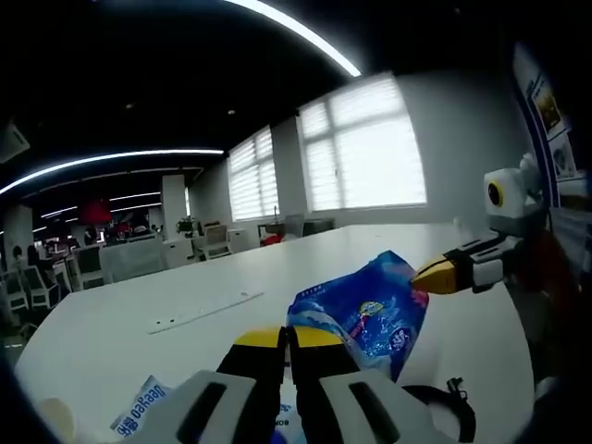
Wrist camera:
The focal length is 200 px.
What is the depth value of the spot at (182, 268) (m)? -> 0.82
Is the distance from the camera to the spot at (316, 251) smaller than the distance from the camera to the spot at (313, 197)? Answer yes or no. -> yes
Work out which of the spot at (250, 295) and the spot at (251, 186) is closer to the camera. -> spot at (250, 295)
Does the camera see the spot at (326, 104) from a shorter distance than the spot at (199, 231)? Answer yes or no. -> yes
